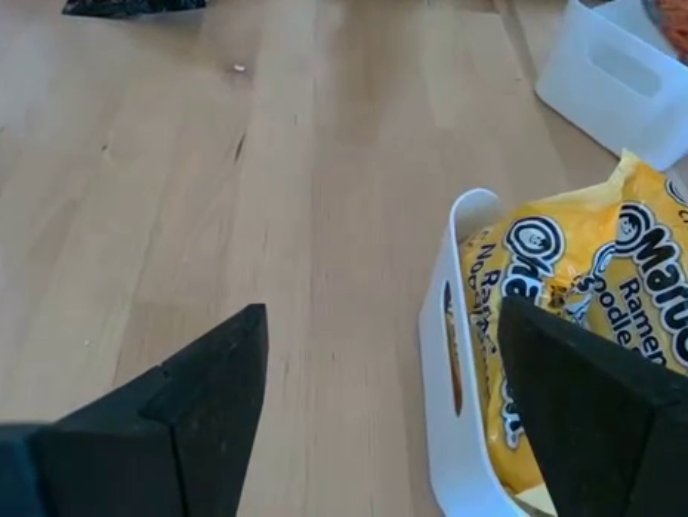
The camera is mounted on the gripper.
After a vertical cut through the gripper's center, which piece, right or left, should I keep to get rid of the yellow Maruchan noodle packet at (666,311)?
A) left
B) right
A) left
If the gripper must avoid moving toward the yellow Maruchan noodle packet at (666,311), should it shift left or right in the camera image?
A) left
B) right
A) left
